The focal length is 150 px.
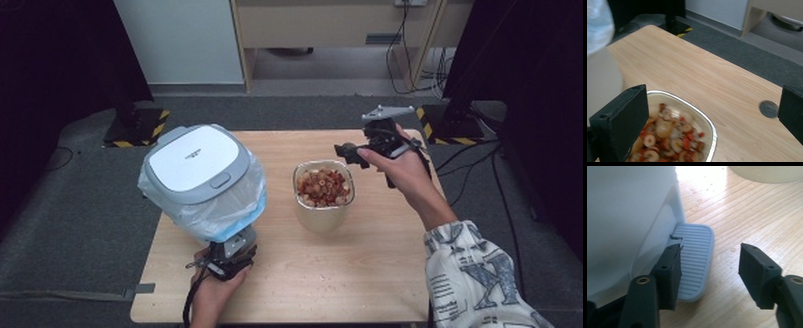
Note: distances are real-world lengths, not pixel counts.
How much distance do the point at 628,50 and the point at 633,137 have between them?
0.502 m

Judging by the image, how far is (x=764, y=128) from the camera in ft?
1.056

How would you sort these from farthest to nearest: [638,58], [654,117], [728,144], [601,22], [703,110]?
[638,58] > [703,110] > [728,144] > [601,22] > [654,117]

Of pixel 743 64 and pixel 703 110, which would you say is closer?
pixel 703 110

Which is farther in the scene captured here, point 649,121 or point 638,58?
point 638,58

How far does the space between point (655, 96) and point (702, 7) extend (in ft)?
5.488

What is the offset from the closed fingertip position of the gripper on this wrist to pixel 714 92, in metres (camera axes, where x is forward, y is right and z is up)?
(0.278, 0.039, -0.023)

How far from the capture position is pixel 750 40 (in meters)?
1.526

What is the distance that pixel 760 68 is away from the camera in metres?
1.266

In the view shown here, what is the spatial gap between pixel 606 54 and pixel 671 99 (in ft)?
0.681

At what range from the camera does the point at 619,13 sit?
1480 mm

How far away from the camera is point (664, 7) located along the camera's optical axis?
154.5 cm

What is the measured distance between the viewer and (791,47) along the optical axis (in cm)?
142.9

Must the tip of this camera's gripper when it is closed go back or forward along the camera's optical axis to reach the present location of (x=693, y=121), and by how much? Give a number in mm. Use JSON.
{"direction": "forward", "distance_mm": 111}

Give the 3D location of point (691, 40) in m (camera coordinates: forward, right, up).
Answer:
(1.553, -0.031, 0.424)

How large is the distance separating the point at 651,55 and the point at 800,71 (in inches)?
50.41

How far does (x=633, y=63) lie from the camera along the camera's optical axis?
473 mm

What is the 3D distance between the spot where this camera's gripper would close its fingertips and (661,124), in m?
0.116

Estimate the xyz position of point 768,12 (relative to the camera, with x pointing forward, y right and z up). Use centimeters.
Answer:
(185.9, 95.1, 88.9)

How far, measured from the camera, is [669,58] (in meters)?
0.482

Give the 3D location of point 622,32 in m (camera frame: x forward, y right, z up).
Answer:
(1.616, -0.788, 0.525)

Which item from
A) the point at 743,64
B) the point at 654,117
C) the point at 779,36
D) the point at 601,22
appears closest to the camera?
the point at 654,117

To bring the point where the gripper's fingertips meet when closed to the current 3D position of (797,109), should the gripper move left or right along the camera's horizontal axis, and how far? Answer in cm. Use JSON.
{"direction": "right", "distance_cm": 4.1}

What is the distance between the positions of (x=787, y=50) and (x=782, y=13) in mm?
385

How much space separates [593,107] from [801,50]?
67.06 inches

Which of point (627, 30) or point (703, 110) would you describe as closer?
point (703, 110)

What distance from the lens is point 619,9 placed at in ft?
4.825
